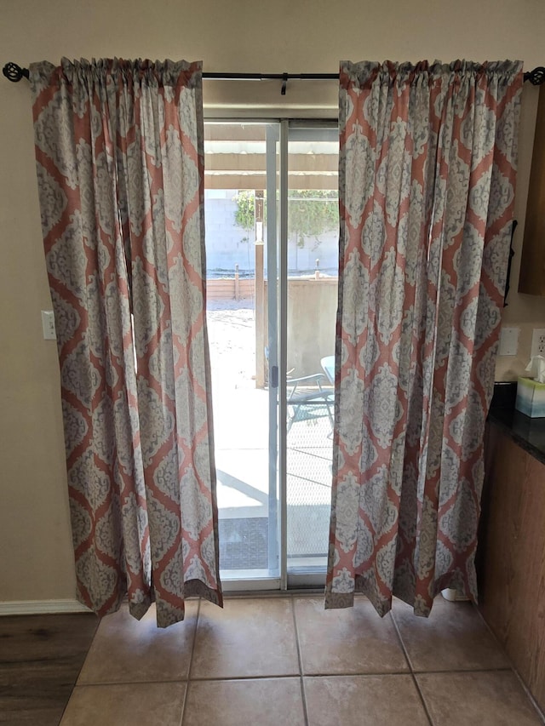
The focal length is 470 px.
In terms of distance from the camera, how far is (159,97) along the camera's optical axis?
61.7 inches

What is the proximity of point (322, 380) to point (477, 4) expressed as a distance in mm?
1485

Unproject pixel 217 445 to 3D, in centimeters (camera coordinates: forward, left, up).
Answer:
(207, 24, -36)

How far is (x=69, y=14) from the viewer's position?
1618 mm

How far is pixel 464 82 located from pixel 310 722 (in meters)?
2.22

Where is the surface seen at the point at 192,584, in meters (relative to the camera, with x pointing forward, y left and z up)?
(1.99, 0.34, -0.94)

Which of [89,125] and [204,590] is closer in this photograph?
[89,125]

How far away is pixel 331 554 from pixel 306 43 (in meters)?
1.94

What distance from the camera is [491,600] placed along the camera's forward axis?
1940mm

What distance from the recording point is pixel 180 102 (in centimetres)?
157

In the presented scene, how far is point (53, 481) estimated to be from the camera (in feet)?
6.43

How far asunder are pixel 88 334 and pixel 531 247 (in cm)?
169

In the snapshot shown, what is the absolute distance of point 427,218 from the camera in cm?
168

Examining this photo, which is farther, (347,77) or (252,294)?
(252,294)

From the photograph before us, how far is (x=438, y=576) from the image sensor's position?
6.48 feet

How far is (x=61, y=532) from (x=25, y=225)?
1.27m

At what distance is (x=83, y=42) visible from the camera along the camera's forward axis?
1.64 m

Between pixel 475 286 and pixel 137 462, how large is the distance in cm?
143

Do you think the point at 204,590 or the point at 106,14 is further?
the point at 204,590

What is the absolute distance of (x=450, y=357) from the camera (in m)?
1.75

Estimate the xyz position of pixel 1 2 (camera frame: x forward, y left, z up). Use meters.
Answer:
(1.60, 0.93, 1.23)
